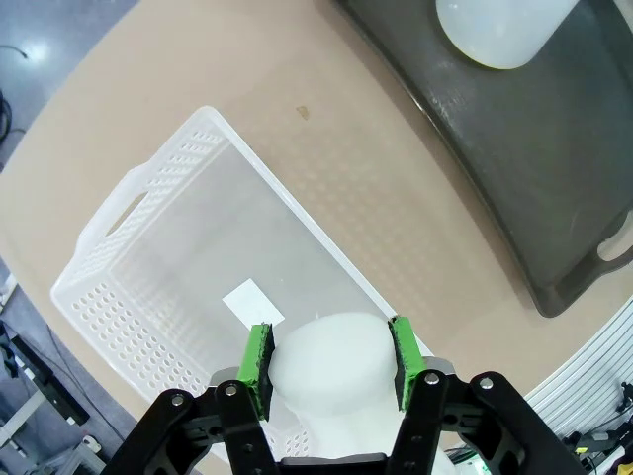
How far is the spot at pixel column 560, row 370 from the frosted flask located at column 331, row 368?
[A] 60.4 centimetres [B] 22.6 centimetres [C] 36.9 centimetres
A
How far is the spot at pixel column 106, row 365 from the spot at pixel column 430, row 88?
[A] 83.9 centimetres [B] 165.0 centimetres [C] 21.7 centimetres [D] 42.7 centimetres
D
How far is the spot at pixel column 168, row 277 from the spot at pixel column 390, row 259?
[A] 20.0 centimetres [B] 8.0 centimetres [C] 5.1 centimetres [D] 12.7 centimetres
A
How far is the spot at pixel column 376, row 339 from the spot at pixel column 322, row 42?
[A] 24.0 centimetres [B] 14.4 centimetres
A
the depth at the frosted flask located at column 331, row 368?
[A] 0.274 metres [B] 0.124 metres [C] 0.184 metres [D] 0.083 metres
B
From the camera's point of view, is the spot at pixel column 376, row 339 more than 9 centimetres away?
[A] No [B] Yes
B
